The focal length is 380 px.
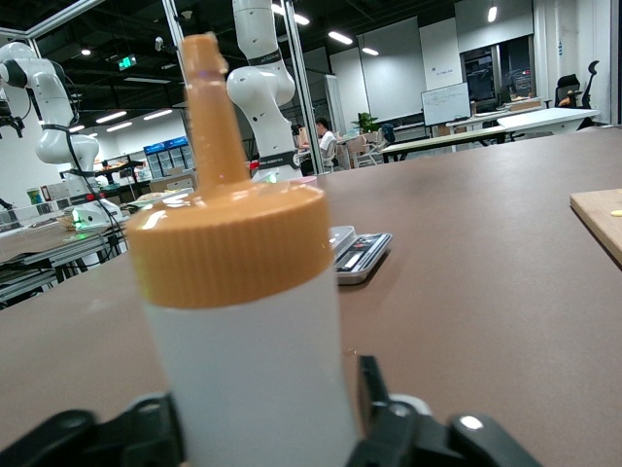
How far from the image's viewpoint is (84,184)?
5.108 ft

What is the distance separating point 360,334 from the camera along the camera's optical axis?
33.2 cm

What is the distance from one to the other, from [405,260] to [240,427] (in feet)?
1.315

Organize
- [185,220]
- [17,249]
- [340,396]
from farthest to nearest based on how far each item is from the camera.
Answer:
[17,249] → [340,396] → [185,220]

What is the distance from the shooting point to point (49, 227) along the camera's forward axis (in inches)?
79.36

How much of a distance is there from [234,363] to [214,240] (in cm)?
3.4

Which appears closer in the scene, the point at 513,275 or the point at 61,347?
the point at 513,275

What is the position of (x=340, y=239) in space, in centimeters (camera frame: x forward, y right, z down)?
(51.1, 3.7, 0.6)

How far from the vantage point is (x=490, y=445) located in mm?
96

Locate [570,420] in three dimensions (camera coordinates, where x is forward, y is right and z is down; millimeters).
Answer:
(201, 139, 100)

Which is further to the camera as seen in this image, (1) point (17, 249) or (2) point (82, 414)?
(1) point (17, 249)

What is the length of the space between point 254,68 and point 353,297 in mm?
842

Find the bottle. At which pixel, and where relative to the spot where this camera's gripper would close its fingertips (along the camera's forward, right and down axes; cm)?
[243, 321], offset (-6.7, -0.7, -3.8)

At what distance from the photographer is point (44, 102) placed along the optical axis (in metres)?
1.473

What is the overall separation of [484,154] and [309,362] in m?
1.407

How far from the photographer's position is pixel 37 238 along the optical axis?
1.634 meters

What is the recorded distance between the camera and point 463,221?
59.7 centimetres

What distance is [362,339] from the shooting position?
0.324 m
